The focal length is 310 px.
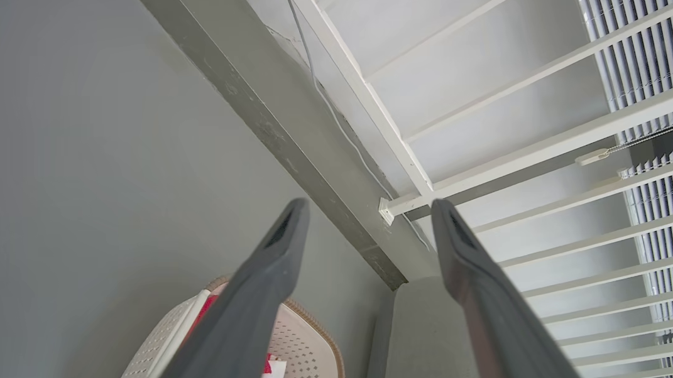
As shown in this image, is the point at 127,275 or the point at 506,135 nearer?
the point at 127,275

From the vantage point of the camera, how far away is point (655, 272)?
0.871 metres

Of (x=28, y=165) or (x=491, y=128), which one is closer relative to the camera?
(x=28, y=165)

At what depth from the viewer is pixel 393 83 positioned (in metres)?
0.945

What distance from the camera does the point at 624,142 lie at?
728 mm

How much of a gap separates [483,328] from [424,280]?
2.422ft

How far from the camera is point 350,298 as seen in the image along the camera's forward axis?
2.547 feet

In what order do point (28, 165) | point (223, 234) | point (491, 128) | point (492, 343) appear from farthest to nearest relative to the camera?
point (491, 128), point (223, 234), point (28, 165), point (492, 343)

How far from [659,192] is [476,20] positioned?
2.278 feet

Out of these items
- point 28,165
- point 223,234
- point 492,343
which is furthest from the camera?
point 223,234

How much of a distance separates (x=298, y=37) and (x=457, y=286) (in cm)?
88.4

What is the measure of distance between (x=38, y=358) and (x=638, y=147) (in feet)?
3.957

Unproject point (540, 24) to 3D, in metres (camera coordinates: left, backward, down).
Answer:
(-0.537, -0.762, -0.436)

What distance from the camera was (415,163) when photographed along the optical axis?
826mm

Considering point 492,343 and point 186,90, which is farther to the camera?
point 186,90

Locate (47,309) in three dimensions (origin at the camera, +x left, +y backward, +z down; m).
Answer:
(0.326, -0.351, 0.136)

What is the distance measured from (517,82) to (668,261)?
779 mm

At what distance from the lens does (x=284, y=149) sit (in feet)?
2.408

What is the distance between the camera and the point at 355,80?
727 millimetres

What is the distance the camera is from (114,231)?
434 millimetres

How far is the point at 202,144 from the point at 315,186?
10.98 inches

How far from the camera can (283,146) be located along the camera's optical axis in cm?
73.1

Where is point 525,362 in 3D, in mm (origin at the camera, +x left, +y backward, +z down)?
(-36, -54, 33)
